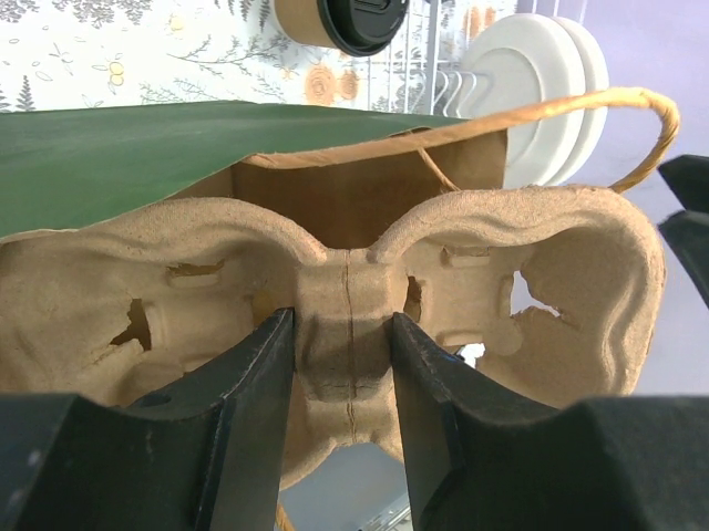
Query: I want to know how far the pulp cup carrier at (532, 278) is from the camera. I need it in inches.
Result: 6.9 inches
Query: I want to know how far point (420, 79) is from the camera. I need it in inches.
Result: 21.6 inches
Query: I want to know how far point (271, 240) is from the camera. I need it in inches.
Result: 5.0 inches
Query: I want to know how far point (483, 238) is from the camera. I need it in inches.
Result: 5.3 inches
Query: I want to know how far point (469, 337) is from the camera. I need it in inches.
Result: 7.3 inches
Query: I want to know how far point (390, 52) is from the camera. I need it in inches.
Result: 19.7 inches
